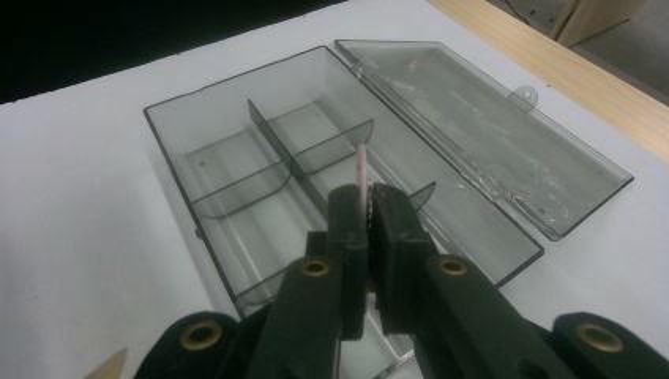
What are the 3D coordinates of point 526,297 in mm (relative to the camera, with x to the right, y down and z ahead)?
(102, 58, 182)

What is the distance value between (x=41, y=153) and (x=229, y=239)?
154mm

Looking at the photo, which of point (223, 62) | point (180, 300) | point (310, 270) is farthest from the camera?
point (223, 62)

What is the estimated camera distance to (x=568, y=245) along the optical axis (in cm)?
19.9

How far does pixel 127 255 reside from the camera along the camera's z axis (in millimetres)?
193

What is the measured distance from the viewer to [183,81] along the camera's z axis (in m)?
0.280

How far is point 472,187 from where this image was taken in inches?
6.73

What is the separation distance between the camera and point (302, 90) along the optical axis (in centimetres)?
25.1

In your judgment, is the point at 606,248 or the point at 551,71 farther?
the point at 551,71

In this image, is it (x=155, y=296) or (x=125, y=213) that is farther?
(x=125, y=213)

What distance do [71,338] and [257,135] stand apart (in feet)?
0.509

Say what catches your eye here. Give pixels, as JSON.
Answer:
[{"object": "clear plastic box", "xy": [261, 158]}, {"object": "thin pale stick", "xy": [362, 169]}]

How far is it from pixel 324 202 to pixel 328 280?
0.128m

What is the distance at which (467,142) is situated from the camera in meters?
0.241

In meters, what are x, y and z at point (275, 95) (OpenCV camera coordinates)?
(-0.041, -0.066, 0.240)

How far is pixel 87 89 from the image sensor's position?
272 millimetres

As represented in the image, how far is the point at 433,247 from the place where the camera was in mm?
75

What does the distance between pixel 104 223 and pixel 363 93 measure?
0.177 metres
